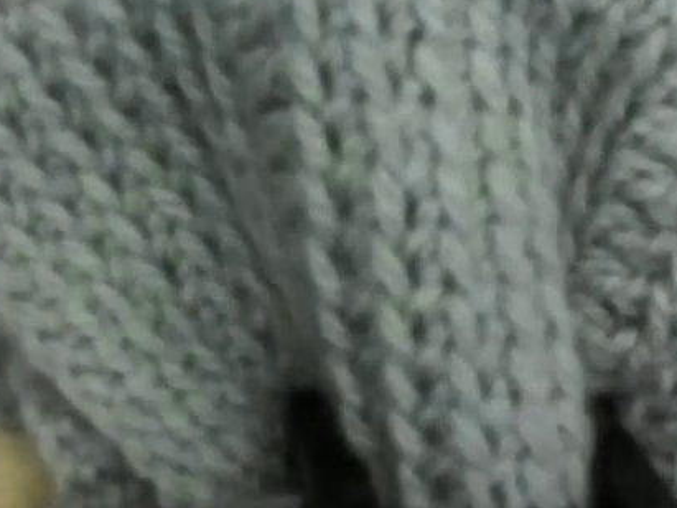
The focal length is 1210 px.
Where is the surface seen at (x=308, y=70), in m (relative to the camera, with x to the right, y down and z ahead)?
(-0.004, -0.022, 0.147)

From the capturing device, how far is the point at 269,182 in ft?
0.499

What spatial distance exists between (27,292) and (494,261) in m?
0.061

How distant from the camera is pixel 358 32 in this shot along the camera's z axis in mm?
148

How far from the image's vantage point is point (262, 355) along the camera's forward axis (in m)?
0.160

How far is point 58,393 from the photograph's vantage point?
162 millimetres

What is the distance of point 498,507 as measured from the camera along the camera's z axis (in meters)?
0.145

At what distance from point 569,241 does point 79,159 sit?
6.4cm

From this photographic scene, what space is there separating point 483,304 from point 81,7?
6.2 centimetres

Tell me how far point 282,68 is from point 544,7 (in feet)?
0.110

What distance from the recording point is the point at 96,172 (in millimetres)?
157

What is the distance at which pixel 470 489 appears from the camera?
14.5 centimetres

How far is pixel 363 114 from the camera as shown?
14.7 cm

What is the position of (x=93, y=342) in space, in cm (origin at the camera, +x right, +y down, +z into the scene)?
(-3.3, 1.2, 15.8)

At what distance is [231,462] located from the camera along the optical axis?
0.160m

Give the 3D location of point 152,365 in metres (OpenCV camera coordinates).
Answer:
(-0.025, 0.015, 0.159)

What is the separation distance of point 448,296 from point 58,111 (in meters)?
0.055

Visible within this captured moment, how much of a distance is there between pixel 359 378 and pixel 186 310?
2.7 cm
